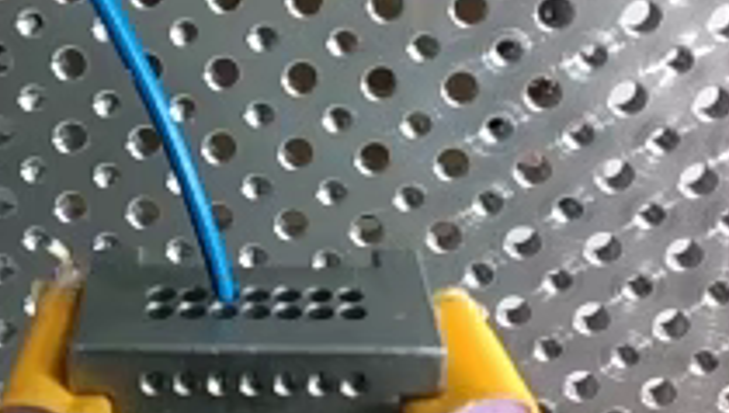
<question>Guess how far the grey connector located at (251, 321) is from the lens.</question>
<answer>Roughly 4.3in from the viewpoint.</answer>
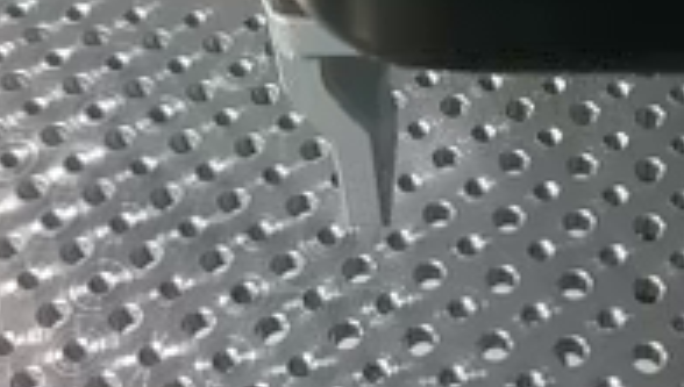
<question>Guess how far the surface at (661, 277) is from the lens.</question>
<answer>Roughly 10.9in from the viewpoint.</answer>
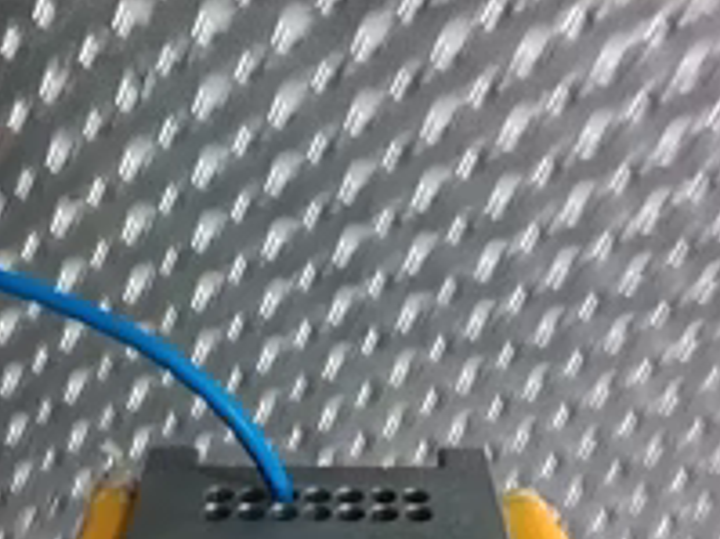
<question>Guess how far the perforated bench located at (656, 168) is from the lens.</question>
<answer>Roughly 11.0in from the viewpoint.</answer>
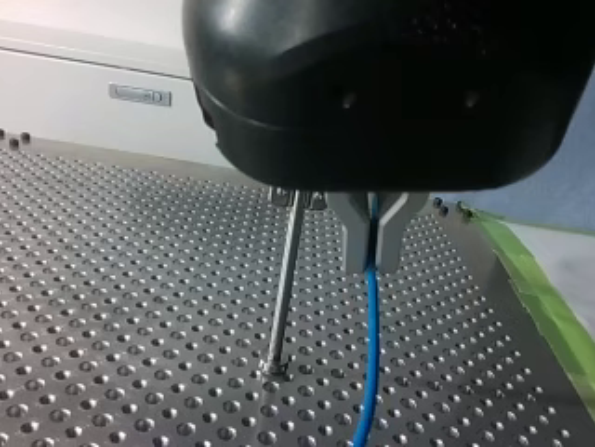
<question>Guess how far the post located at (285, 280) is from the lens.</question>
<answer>Roughly 12.5in from the viewpoint.</answer>
